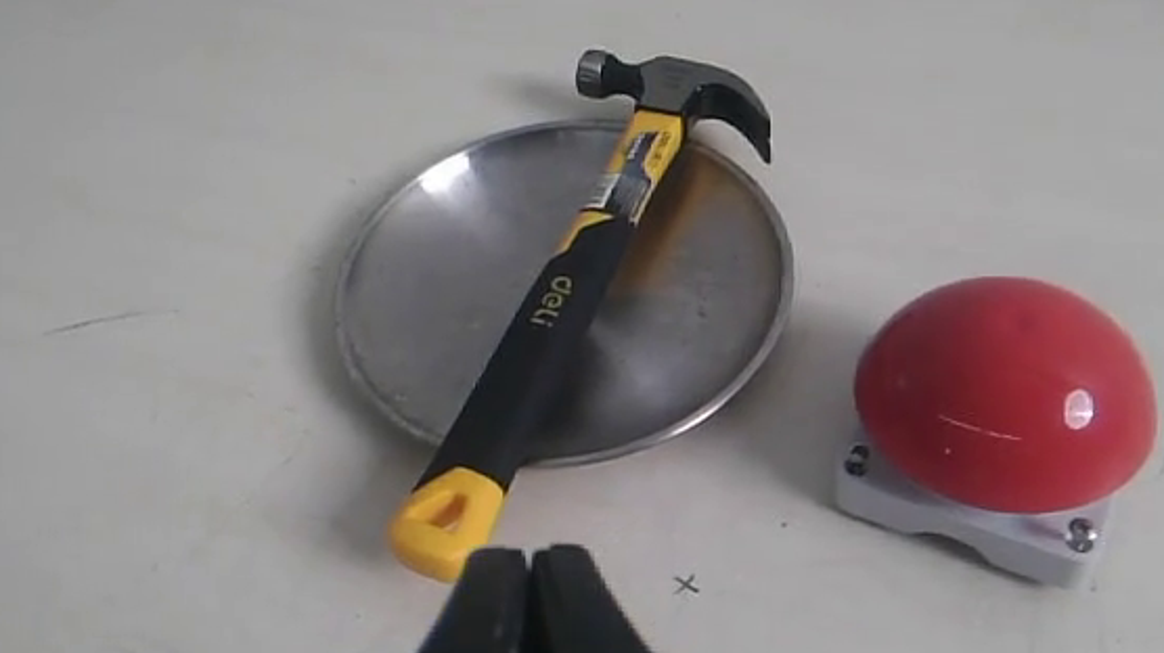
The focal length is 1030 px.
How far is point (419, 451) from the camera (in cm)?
42.6
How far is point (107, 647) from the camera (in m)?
0.396
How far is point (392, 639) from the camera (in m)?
0.377
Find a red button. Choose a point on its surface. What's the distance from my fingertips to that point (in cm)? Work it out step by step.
Where the fingertips would meet: at (530, 627), depth ≈ 12.0 cm
Red button: at (1003, 392), depth ≈ 32.6 cm
Forward = object depth - fingertip depth = 32.6 - 12.0 = 20.6 cm
Right of the fingertips ≈ 15.1 cm
Down from the fingertips ≈ -1.6 cm
Total distance = sqrt(forward^2 + right^2 + down^2) = sqrt(20.6^2 + 15.1^2 + (-1.6)^2) = 25.6 cm
